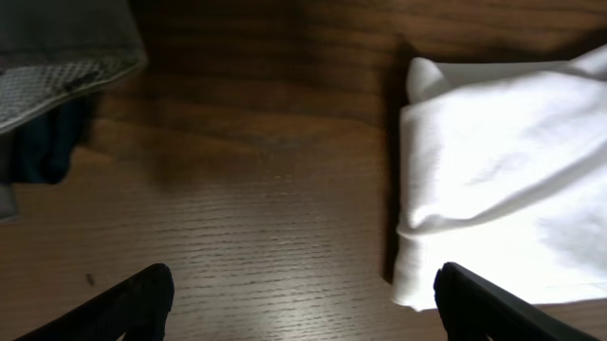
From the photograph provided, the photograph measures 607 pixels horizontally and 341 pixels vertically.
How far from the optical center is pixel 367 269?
191mm

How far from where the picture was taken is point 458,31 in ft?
0.595

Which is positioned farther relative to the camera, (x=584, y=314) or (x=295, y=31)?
(x=584, y=314)

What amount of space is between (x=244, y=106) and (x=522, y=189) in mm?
188

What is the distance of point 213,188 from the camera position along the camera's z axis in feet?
0.547

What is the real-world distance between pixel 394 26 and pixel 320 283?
0.156 m

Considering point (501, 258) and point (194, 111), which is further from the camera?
point (501, 258)

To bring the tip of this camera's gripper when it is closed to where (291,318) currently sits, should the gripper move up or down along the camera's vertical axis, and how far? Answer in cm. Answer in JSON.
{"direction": "down", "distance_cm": 5.6}

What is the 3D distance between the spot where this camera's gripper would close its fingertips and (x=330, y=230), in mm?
89

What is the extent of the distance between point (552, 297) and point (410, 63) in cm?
20.0

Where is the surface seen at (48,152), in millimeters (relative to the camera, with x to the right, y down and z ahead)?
(-100, -7, 118)

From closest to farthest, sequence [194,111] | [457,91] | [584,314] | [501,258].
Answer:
1. [194,111]
2. [457,91]
3. [501,258]
4. [584,314]

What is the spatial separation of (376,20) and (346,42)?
0.021 meters

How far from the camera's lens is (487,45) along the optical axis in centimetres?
18.6

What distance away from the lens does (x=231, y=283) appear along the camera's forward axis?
17.6 centimetres

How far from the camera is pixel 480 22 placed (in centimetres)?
18.3

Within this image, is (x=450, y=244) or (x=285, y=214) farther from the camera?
(x=450, y=244)

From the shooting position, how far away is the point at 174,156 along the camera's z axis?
161 millimetres

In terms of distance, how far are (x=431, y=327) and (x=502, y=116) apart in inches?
5.72

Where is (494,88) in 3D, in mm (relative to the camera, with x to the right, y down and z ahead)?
(115, -50, 187)

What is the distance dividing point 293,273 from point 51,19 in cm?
15.5

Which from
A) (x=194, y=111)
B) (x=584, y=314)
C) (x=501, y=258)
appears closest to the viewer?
(x=194, y=111)

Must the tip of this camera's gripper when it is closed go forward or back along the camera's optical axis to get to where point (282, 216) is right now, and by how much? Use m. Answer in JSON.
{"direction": "forward", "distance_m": 0.081}

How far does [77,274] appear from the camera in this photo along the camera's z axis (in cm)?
15.9

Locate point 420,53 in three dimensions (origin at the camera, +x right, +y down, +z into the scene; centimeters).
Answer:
(6.7, -6.8, 17.9)

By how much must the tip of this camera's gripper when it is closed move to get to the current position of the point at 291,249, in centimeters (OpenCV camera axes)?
(-0.7, 1.2, 8.5)

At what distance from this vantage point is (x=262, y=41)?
0.528ft
